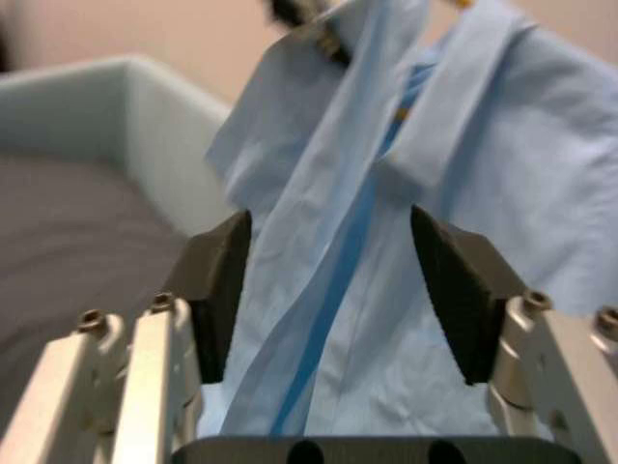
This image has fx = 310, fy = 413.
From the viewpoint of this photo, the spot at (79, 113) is 4 feet away.
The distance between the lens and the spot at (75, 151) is 4 feet.
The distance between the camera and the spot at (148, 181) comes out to 4 feet.
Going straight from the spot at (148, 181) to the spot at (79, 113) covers 1 foot.
